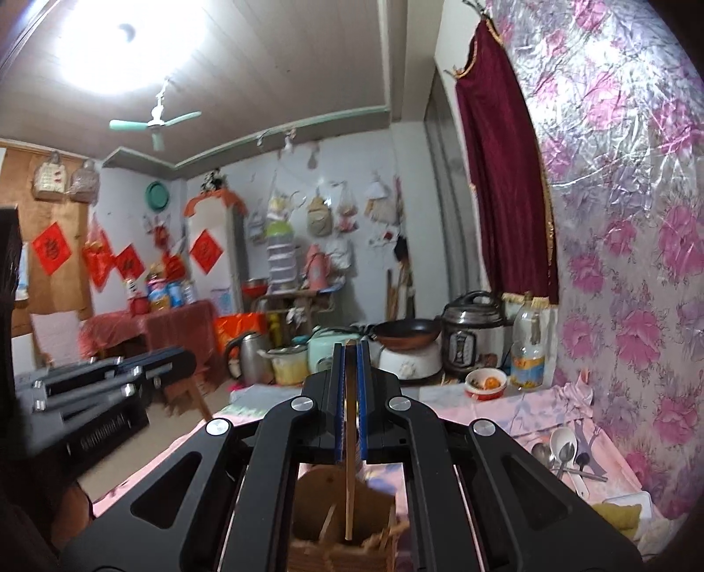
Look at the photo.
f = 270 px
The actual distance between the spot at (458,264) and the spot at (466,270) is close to 0.1m.
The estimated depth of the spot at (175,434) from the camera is 1.2m.
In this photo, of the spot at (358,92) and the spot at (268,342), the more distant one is the spot at (358,92).
